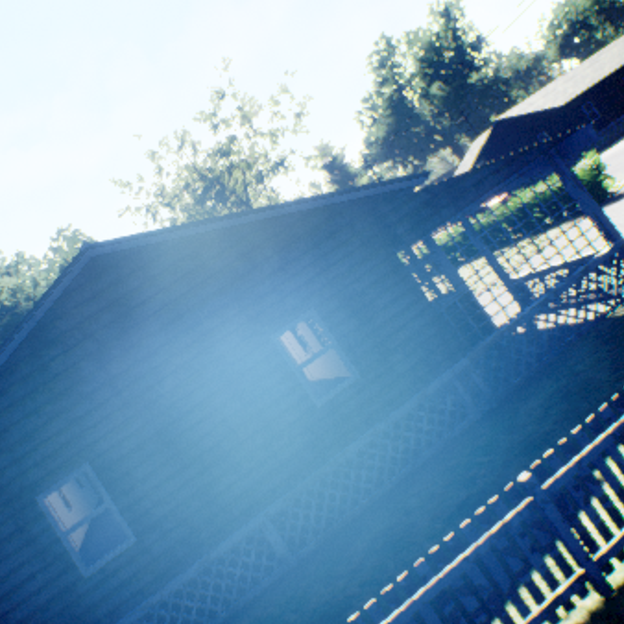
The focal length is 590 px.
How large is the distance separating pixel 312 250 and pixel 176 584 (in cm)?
652

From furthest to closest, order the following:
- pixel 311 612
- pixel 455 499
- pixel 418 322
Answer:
pixel 418 322 > pixel 455 499 > pixel 311 612

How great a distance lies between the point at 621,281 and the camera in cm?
1458

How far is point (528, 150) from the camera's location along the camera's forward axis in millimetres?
12843

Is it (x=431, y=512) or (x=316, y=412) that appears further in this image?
(x=316, y=412)

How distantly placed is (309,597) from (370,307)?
5.25m

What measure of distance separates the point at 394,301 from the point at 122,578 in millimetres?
7090

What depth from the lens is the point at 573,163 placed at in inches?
2043

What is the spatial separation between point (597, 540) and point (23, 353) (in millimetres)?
8772

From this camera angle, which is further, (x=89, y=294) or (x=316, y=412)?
(x=316, y=412)

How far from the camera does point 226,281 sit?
11.1 m

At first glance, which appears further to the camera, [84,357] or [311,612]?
[84,357]

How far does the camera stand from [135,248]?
10.7 m

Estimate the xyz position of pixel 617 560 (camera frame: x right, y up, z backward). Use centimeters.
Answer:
(288, -239, -642)

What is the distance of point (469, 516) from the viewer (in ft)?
29.5

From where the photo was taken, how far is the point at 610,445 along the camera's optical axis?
6.58 meters

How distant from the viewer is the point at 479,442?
1118 cm

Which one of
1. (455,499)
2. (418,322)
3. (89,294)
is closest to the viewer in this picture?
(455,499)

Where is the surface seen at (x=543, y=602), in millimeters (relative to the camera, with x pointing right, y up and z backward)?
(2091, -2711, -6106)

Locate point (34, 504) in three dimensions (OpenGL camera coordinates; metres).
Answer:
(-4.78, -3.31, -9.62)

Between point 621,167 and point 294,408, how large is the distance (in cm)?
2844

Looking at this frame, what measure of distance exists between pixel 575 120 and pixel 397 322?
4535cm

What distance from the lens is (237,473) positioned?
1070 centimetres
